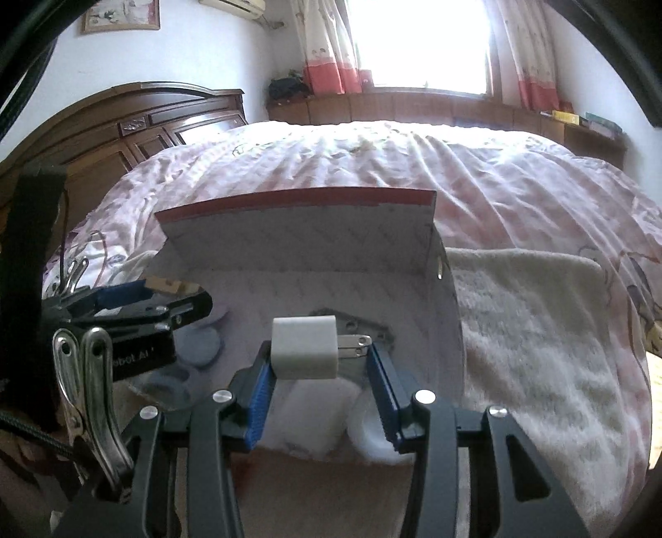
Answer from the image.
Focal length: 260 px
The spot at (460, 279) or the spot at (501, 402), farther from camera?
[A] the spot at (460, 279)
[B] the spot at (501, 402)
A
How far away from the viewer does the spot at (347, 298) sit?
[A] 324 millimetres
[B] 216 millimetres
B
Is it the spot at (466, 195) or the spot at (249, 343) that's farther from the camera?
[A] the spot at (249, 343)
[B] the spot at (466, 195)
B
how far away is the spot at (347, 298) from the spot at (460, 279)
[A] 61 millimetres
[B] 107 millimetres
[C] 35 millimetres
B
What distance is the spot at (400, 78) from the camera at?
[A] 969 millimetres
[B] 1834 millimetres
B
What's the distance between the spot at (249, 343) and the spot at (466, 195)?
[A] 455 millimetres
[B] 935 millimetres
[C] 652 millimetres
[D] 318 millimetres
D
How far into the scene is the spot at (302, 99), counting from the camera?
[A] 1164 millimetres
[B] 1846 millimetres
B
